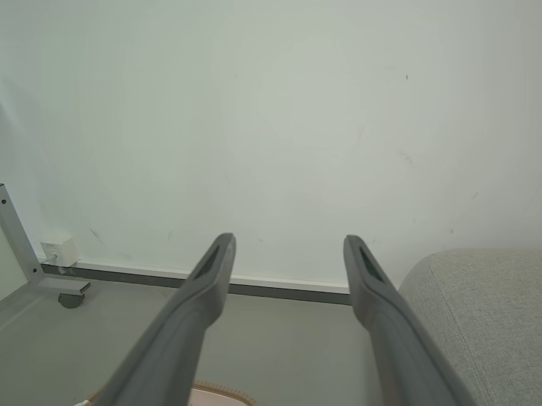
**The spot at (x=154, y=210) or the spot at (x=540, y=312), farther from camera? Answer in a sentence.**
Of the spot at (x=154, y=210) and the spot at (x=540, y=312), the one with the larger depth is the spot at (x=154, y=210).

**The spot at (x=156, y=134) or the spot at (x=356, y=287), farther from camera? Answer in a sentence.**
Of the spot at (x=156, y=134) and the spot at (x=356, y=287), the one with the larger depth is the spot at (x=156, y=134).

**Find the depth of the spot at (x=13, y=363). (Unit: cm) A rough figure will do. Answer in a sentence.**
From the viewpoint of this photo, the spot at (x=13, y=363) is 66 cm away.

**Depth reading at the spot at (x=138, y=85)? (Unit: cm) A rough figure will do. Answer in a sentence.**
The camera is separated from the spot at (x=138, y=85) by 69 cm.

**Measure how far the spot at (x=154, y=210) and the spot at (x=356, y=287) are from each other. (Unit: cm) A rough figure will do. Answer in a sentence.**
The spot at (x=356, y=287) lies at a distance from the spot at (x=154, y=210) of about 81 cm.

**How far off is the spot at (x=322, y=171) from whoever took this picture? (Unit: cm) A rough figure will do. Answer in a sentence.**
In camera coordinates, the spot at (x=322, y=171) has a depth of 65 cm.

